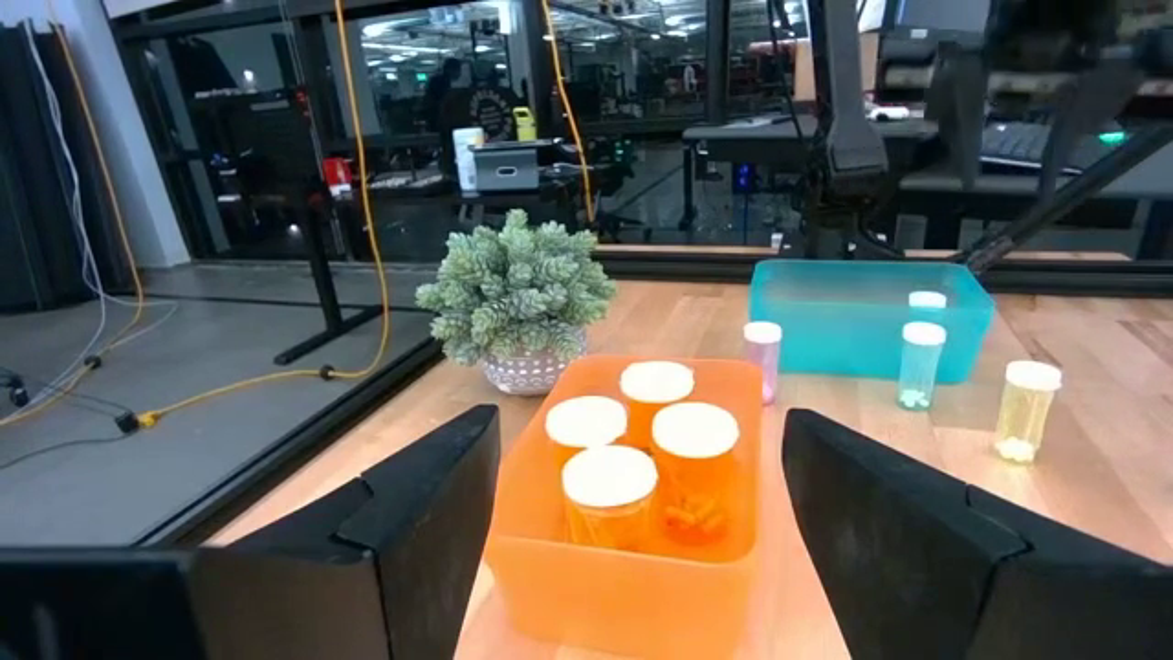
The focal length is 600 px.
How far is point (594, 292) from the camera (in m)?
0.488
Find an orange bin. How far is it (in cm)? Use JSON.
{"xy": [653, 604], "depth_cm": 24.8}
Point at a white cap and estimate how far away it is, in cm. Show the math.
Pixel: (609, 473)
Edge pixels: (563, 476), (657, 476)
Size in the image = 657 - 563 = 94 px
Actual size ≈ 4.5 cm
Depth = focal length · actual size / size in the image = 600 · 4.5 / 94 = 28.7 cm
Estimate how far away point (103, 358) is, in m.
3.042
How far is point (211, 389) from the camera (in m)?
2.593
